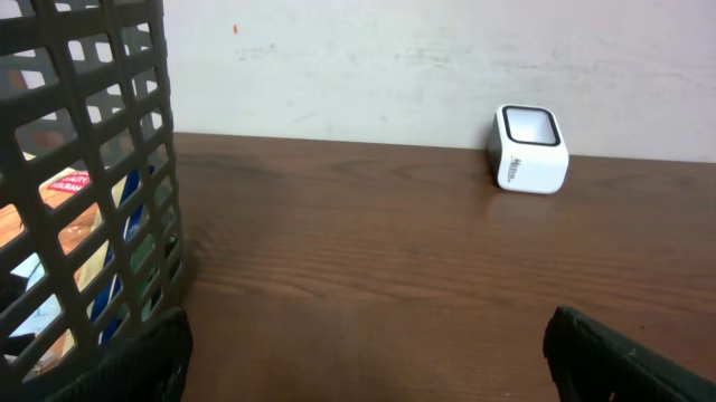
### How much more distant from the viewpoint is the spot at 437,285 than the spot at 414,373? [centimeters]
Around 7.7cm

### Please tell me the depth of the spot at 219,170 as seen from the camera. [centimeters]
Around 50.7cm

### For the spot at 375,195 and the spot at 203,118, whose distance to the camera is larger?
The spot at 203,118

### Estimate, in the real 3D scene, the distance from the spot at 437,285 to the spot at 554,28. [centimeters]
Around 42.2cm

